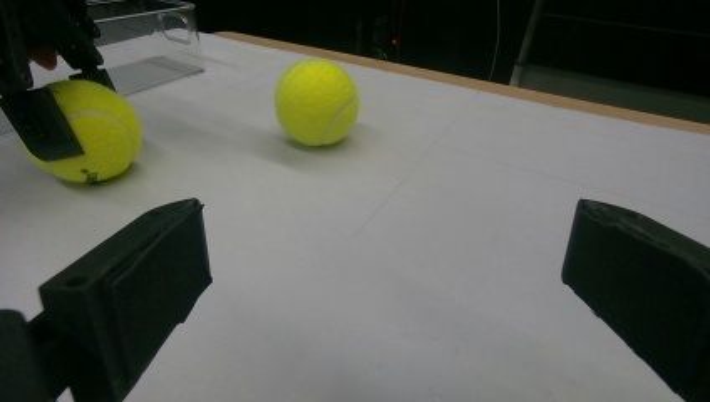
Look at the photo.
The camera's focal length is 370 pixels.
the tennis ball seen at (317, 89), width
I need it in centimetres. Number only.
6.2

